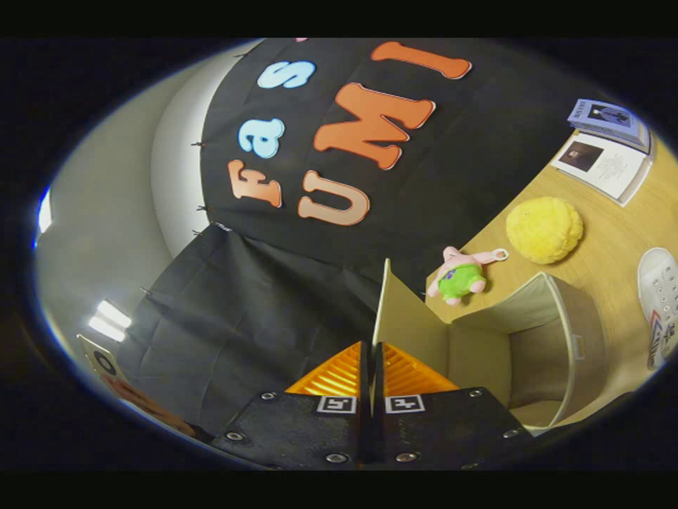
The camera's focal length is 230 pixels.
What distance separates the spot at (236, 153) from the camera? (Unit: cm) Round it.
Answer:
89 centimetres
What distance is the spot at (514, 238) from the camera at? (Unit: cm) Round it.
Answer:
37 centimetres
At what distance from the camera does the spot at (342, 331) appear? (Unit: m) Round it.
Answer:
1.01 metres
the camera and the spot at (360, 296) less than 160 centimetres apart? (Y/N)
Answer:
Y
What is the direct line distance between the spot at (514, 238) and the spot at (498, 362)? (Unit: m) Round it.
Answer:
0.28 metres
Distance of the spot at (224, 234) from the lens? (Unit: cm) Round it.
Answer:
120 centimetres
